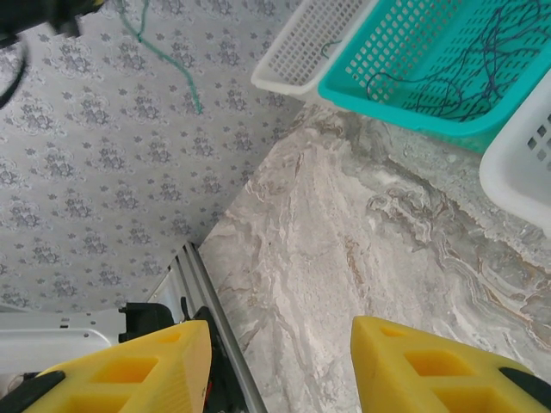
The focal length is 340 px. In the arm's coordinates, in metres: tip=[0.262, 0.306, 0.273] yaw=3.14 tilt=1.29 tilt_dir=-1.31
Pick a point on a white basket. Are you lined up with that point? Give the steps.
White basket: at (515, 165)
Going straight down, the gripper lands: below the image
Gap right in the image ≈ 0.083 m
Gap up in the image ≈ 0.139 m
Image right, in the arm's axes = (cos(yaw), sin(yaw)) = (cos(3.14), sin(3.14)) = (-1.000, 0.002)
Image up, in the arm's axes = (-sin(yaw), cos(yaw)) = (-0.002, -1.000)
Move = gap right × image right + gap up × image up = 0.083 × (-1.000, 0.002) + 0.139 × (-0.002, -1.000) = (-0.083, -0.139) m
Target = tip + move = (0.262, 0.306) + (-0.083, -0.139) = (0.179, 0.167) m
Distance to move = √((-0.083)² + (-0.139)²) = 0.162 m
Lined up (within 0.02 m)? 0.162 ≥ 0.02, so no
